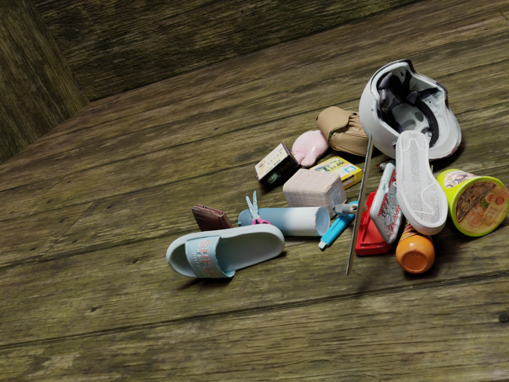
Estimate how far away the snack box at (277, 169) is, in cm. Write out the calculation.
Edge pixels: (259, 182), (292, 154)
Physical size across the line of sight ≈ 11.8 cm
Size in the image = √((292 − 259)² + (182 − 154)²) = 43 px
Focal length ≈ 490 px
Distance from the camera = focal length × physical size / size in the image = 490 × 11.8 / 43 = 134.5 cm
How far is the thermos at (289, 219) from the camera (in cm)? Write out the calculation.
Edge pixels: (238, 221), (330, 221)
Physical size across the line of sight ≈ 20.5 cm
Size in the image = 330 − 238 = 92 px
Distance from the camera = focal length × physical size / size in the image = 490 × 20.5 / 92 = 109.2 cm
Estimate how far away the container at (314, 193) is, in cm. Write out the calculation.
Edge pixels: (284, 194), (346, 194)
Physical size across the line of sight ≈ 14.2 cm
Size in the image = 346 − 284 = 62 px
Distance from the camera = focal length × physical size / size in the image = 490 × 14.2 / 62 = 112.2 cm
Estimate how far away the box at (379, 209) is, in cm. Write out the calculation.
Edge pixels: (393, 161), (373, 255)
Physical size across the line of sight ≈ 19.3 cm
Size in the image = √((393 − 373)² + (255 − 161)²) = 96 px
Distance from the camera = focal length × physical size / size in the image = 490 × 19.3 / 96 = 98.5 cm
